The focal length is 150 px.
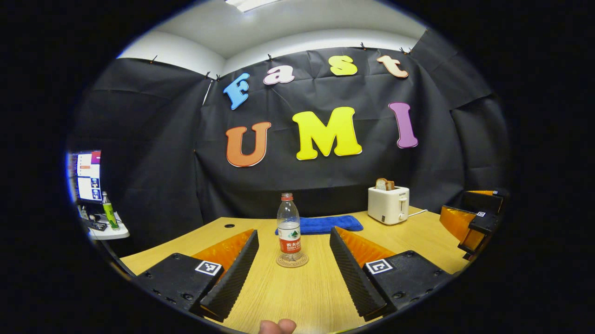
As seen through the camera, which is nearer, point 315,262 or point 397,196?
point 315,262

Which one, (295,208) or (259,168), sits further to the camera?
(259,168)

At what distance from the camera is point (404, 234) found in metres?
0.351

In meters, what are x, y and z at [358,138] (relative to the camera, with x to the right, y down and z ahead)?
(0.303, -0.178, 0.675)

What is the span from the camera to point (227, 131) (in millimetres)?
814

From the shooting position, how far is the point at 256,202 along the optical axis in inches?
28.83

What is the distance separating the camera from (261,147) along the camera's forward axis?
760 millimetres

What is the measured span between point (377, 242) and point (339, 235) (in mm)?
350

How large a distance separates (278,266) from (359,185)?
535mm

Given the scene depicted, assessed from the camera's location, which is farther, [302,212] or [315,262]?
[302,212]

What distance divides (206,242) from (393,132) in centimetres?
100.6

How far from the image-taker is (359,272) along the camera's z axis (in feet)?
0.213

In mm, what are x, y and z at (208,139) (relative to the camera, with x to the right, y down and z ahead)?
(-567, -223, 807)

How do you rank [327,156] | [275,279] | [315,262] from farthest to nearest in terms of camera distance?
[327,156] → [315,262] → [275,279]

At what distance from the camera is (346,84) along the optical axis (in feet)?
2.299

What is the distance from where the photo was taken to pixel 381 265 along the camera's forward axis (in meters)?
0.062

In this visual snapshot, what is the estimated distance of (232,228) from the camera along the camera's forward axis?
0.560 m

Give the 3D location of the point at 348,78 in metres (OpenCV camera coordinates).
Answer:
(0.315, -0.637, 0.701)

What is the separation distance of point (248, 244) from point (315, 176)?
593 mm

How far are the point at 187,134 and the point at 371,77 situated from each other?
1243mm

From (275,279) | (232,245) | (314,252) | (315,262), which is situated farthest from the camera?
(314,252)

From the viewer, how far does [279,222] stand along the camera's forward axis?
0.329 metres

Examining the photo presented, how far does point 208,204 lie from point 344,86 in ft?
3.759
